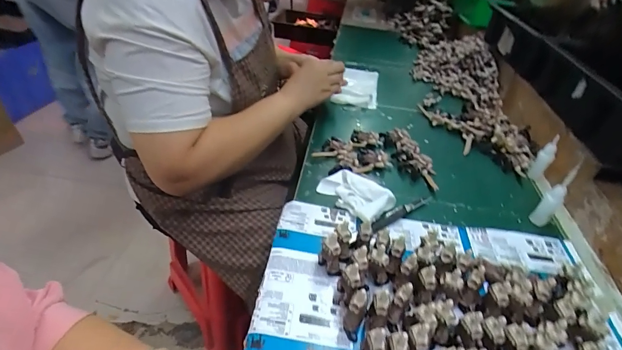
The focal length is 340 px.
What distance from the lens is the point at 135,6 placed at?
1.488 ft

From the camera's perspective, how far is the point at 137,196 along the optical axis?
693 millimetres

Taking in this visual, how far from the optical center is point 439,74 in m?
0.876

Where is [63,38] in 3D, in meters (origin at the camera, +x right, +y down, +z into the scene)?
(-1.007, -0.554, 1.371)

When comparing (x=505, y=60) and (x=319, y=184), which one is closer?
(x=319, y=184)

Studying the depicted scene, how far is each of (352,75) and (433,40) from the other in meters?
0.425

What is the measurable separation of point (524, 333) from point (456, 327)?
0.195 ft

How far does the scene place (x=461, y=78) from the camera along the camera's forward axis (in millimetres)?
840

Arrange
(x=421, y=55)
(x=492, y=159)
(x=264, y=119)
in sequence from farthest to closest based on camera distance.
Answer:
(x=421, y=55) > (x=492, y=159) > (x=264, y=119)

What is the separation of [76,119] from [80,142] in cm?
11.0

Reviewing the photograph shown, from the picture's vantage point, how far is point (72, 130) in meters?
1.667

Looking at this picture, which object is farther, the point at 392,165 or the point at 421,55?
the point at 421,55

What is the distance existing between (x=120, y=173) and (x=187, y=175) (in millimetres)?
1335

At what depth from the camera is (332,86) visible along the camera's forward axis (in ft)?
2.037

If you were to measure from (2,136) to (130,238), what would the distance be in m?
0.806

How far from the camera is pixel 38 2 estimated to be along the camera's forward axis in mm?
1297

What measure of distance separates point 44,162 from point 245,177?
1.263 meters

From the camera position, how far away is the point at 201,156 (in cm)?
51.6

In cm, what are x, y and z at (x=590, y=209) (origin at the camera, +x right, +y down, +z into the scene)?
(40.6, 5.1, 49.0)

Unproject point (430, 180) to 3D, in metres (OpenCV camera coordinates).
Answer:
(0.197, 0.009, 0.557)

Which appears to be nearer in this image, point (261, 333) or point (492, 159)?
point (261, 333)

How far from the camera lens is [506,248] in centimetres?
46.1

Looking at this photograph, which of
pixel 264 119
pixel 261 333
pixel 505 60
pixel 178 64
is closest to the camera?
pixel 261 333
